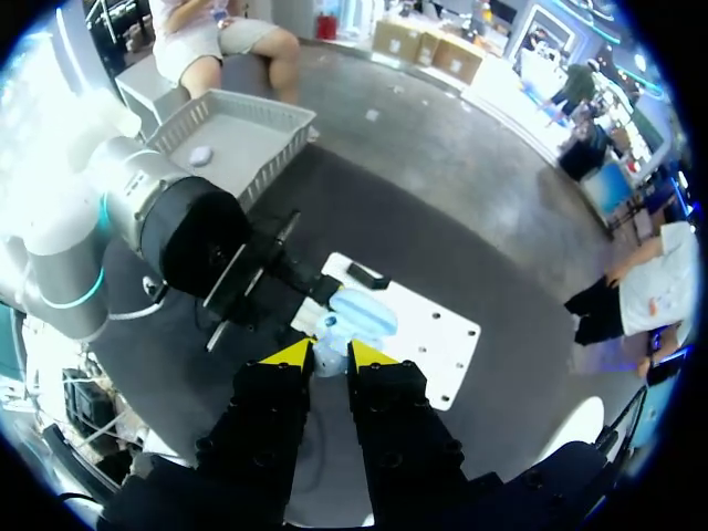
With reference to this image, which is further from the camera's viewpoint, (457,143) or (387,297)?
(457,143)

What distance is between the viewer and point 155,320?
307 millimetres

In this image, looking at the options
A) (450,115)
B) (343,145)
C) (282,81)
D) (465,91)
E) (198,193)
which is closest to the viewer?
(198,193)

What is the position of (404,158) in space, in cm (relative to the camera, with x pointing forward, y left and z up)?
(136.7, -41.2, 63.5)

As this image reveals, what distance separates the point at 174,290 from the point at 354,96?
6.212 feet

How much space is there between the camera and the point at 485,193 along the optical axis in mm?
1330

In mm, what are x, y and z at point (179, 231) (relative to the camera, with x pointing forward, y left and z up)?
(100, 82, 13)

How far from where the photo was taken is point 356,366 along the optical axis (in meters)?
0.090

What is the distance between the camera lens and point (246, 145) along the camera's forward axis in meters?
0.439

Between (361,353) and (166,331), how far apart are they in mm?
376

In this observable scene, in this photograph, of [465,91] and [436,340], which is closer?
[436,340]

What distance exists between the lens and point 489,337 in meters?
0.344

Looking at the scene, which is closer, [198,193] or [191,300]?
[198,193]

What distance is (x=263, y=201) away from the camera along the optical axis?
15.64 inches

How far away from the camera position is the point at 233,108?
0.443 metres

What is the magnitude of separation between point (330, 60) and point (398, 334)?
8.824ft

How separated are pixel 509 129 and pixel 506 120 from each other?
18.9cm

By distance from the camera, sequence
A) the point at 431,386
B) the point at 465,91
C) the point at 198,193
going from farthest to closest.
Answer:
1. the point at 465,91
2. the point at 431,386
3. the point at 198,193

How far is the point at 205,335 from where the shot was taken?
1.025ft

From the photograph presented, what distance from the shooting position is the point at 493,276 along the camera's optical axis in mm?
385

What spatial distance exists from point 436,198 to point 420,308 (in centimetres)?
111.4

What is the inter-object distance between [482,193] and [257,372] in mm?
1668

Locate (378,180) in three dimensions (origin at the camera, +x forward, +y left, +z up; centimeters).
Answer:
(43.2, -7.5, 14.9)
